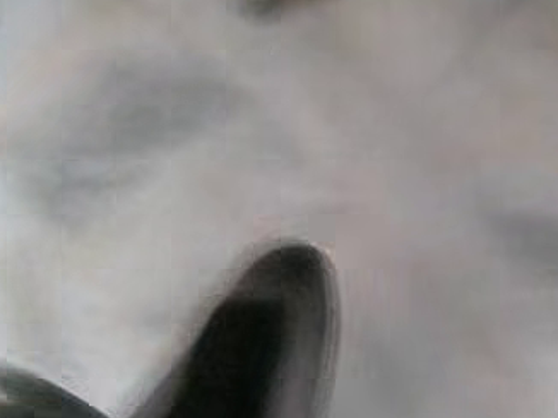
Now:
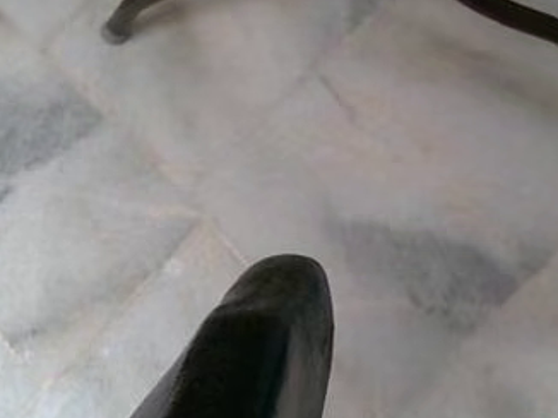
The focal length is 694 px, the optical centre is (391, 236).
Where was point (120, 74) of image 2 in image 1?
[263, 56]
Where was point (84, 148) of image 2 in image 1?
[227, 131]
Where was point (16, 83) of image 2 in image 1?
[151, 63]
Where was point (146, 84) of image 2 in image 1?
[291, 68]
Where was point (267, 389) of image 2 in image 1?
on the gripper
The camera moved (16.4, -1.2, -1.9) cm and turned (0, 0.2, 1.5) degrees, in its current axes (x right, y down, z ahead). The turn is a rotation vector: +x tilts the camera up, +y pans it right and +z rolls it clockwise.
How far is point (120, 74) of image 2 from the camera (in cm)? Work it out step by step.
Same point in image 1: (263, 56)
Lens distortion: small
Corrected for the turn = (263, 56) rotated by (0, -0.2, -1.5) degrees = (256, 59)
Shift in x = 256 - 120 = 136 px
Pixels from centre = 256 - 391 = -135 px
Depth = (focal length * move right - pixels from centre * move ahead) / shift = (694 * 16.4 - (-135) * (-1.9)) / 136 = (11381.6 - 256.5) / 136 = 11125.1 / 136 = 81.8 cm
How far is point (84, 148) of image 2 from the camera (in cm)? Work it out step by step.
Same point in image 1: (227, 131)
Lens distortion: small
Corrected for the turn = (227, 131) rotated by (0, -0.2, -1.5) degrees = (222, 135)
Shift in x = 222 - 84 = 138 px
Pixels from centre = 222 - 391 = -169 px
Depth = (focal length * move right - pixels from centre * move ahead) / shift = (694 * 16.4 - (-169) * (-1.9)) / 138 = (11381.6 - 321.1) / 138 = 11060.5 / 138 = 80.1 cm
